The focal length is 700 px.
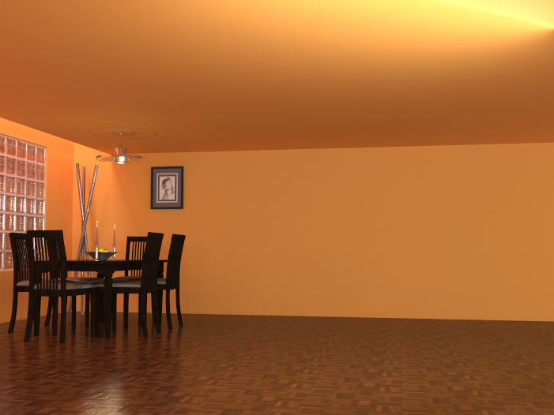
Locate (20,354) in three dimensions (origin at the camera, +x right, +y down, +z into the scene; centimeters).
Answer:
(-161, 92, 434)

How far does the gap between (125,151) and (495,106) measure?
314cm

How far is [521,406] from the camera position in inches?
116

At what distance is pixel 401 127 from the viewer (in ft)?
19.7

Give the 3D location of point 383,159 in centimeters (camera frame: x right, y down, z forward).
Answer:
(107, -48, 709)

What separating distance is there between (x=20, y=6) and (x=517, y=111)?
3.72 metres

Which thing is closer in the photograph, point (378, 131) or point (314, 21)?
point (314, 21)

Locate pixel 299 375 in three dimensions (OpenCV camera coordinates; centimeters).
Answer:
(12, 88, 367)

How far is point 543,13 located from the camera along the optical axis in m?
3.16

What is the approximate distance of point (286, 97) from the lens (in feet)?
15.9

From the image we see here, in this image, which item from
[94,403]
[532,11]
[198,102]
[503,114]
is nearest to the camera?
[94,403]

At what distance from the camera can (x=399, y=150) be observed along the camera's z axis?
7070mm

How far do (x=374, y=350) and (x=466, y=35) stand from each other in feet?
7.06

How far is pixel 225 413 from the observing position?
9.11ft

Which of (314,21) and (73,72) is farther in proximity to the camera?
(73,72)

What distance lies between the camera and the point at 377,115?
5.48 metres

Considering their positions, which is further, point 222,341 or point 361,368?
point 222,341

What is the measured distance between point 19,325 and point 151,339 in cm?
163

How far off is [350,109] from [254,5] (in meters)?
2.29

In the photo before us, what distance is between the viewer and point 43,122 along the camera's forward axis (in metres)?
5.76

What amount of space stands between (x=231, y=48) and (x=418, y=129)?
112 inches

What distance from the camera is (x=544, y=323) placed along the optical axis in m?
6.47

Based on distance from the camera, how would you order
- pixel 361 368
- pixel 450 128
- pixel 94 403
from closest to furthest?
pixel 94 403, pixel 361 368, pixel 450 128
